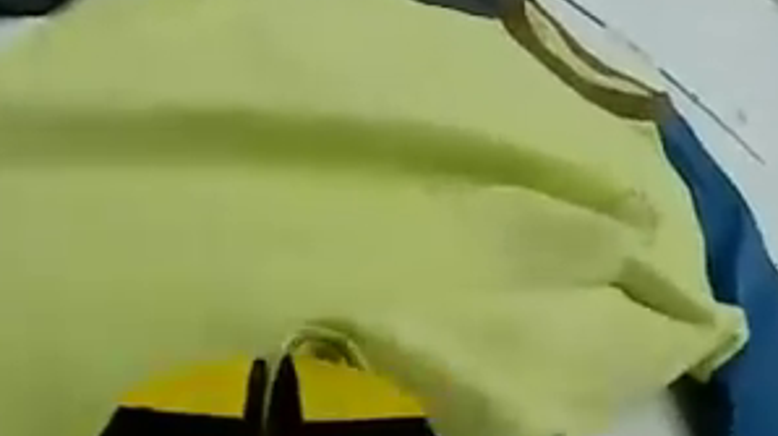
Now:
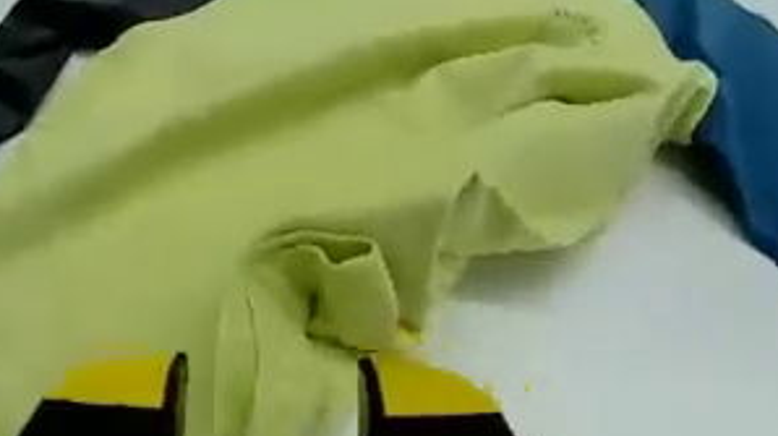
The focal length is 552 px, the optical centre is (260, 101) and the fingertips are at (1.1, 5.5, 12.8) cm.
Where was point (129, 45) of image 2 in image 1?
out of view
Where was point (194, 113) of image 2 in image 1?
[247, 103]
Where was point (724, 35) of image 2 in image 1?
[753, 284]
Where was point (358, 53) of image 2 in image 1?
[432, 129]
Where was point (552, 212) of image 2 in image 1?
[553, 399]
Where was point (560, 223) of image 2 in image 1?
[557, 413]
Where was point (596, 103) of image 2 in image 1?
[646, 311]
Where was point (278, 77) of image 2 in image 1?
[345, 111]
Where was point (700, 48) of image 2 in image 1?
[735, 291]
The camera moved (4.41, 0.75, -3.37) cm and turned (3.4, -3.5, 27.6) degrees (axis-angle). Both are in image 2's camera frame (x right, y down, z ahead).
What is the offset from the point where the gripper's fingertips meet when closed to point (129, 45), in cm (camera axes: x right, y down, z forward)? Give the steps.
Match in image 1: out of view, so can't triangulate
Depth by eye: about 32.7 cm
Right of the camera: about -8.0 cm
Down from the camera: about -3.4 cm
From the fingertips = (right, down, depth) - fingertips = (-8.0, -3.4, 32.7) - (1.1, 5.5, 12.8) = (-9.1, -8.9, 19.9) cm
Is that point where the fingertips would close? no
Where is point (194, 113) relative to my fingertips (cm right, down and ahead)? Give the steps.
Match in image 1: (247, 103)
Lens distortion: small
Corrected for the turn = (247, 103) rotated by (-3.4, 3.5, -27.6) degrees = (290, 132)
Parallax in x = 290 - 194 = 96 px
Pixels from centre = 290 - 260 = 30 px
Depth = (focal length * move right - pixels from centre * move ahead) / parallax = (552 * 4.41 - 30 * (-3.37)) / 96 = (2434.32 - (-101.1)) / 96 = 2535.42 / 96 = 26.4 cm
Right of the camera = (x - centre x) * depth / focal length = (194 - 260) * 26.4 / 552 = -3.2 cm
Down from the camera = (y - centre y) * depth / focal length = (113 - 101) * 26.4 / 552 = 0.6 cm
From the fingertips = (right, down, depth) - fingertips = (-3.2, 0.6, 26.4) - (1.1, 5.5, 12.8) = (-4.3, -4.9, 13.6) cm
Is that point where the fingertips would close? no
